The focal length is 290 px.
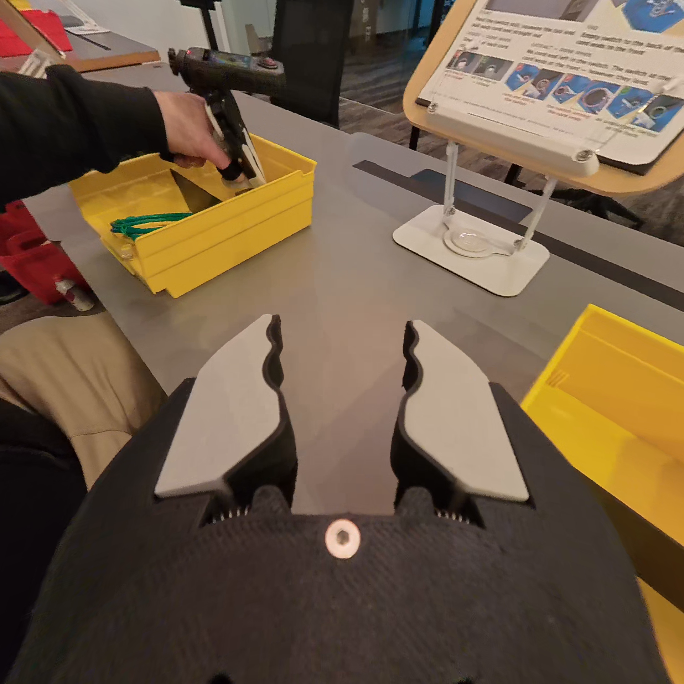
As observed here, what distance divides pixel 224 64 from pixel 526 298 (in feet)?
1.593

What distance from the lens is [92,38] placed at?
1415mm

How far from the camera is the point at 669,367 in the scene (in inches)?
9.72

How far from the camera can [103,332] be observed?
0.389 m

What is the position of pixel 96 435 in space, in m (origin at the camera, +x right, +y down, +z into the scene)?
(-0.252, 0.095, 0.294)

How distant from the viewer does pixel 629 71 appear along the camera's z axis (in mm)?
285

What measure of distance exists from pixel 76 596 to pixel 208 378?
0.052m

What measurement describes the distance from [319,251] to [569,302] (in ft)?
1.250

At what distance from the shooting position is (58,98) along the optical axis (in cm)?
28.3

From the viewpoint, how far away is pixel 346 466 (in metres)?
0.275

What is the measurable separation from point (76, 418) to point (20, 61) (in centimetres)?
176.8

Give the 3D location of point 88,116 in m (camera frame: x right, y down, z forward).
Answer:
(-0.260, -0.231, 0.294)

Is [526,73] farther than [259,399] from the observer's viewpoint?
Yes

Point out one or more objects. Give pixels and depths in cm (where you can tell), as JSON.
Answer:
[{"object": "grey table", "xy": [333, 240], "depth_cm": 49.5}, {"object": "cords", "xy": [148, 222]}, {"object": "white stand", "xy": [473, 252], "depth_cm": 46.8}]

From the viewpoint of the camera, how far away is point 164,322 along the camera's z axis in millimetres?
379

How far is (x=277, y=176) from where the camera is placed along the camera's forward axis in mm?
505

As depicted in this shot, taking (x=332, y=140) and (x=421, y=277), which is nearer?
(x=421, y=277)

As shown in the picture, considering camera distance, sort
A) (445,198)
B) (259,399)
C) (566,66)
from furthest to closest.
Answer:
(445,198)
(566,66)
(259,399)
